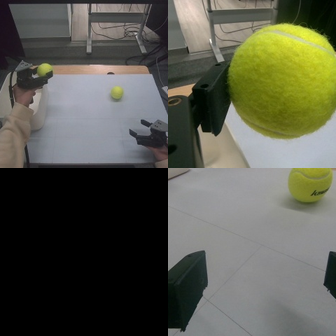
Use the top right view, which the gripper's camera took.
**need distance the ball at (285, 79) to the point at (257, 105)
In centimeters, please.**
2.2 centimeters

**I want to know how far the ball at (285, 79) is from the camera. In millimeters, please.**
74 millimeters

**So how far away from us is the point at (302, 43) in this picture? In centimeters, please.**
7.5 centimeters

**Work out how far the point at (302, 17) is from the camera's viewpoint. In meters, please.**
1.744 meters

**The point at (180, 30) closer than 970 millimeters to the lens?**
No

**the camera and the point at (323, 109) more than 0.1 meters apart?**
No

